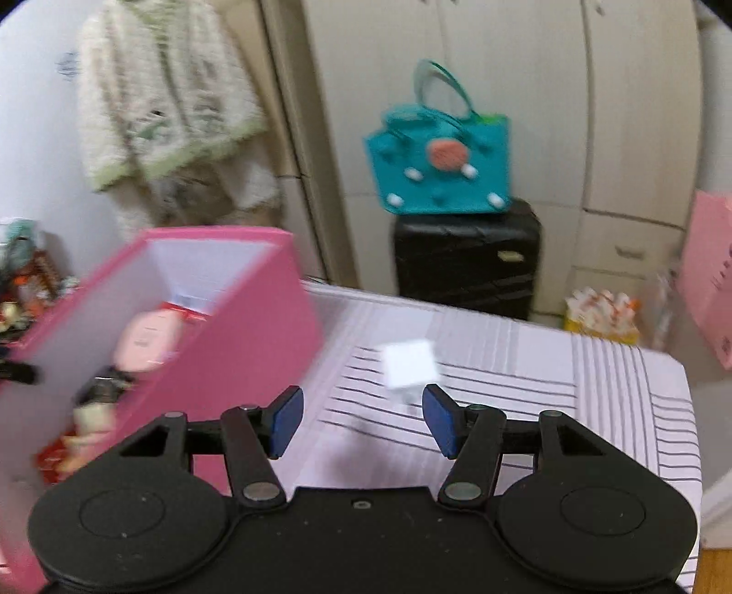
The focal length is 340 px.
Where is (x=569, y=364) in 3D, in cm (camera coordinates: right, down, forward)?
(17.2, 3.9, 24.5)

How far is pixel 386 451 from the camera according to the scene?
0.22m

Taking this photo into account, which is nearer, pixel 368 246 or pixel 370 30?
pixel 370 30

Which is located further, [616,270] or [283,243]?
[616,270]

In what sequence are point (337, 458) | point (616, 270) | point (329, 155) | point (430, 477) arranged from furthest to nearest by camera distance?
point (329, 155) → point (616, 270) → point (337, 458) → point (430, 477)

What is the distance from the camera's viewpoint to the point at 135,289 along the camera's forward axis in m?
0.31

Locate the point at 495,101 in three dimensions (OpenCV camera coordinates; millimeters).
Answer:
(326, -529, 668)

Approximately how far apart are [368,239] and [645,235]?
87.3 centimetres

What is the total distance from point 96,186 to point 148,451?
95.1 cm

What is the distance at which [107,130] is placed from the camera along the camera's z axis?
0.60 metres

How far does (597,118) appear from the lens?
582 mm

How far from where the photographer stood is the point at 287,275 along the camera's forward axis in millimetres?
239

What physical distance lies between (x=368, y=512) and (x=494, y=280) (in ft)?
2.56

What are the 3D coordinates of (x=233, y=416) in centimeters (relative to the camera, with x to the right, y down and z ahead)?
(-3.7, 2.8, 9.0)

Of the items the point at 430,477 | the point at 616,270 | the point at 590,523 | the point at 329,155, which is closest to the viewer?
the point at 590,523

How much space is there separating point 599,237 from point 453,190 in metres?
0.48

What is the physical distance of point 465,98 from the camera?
0.68 meters

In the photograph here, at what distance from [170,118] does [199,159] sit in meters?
0.17

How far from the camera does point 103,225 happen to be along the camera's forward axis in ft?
3.76

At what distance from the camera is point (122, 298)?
0.982 feet

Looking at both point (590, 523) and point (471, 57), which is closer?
point (590, 523)

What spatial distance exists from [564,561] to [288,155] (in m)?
1.26

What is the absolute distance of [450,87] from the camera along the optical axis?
0.69 metres
